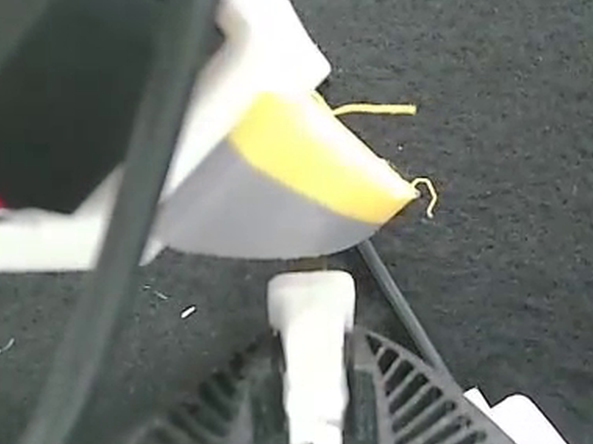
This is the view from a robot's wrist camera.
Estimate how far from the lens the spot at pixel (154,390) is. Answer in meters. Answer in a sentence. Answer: From the viewpoint of this photo, the spot at pixel (154,390) is 0.190 m away.
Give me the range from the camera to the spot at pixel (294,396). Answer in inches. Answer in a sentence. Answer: Along the camera's viewing axis, the spot at pixel (294,396) is 4.6 in out.
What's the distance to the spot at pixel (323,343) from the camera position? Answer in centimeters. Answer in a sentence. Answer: Measured from the camera, the spot at pixel (323,343) is 12.2 cm away.
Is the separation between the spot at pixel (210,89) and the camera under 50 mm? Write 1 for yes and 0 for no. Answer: 0
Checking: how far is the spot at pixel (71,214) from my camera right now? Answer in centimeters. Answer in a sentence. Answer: In camera coordinates, the spot at pixel (71,214) has a depth of 9.5 cm.
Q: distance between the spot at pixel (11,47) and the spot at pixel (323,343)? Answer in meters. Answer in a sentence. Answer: The distance of the spot at pixel (11,47) from the spot at pixel (323,343) is about 0.067 m.
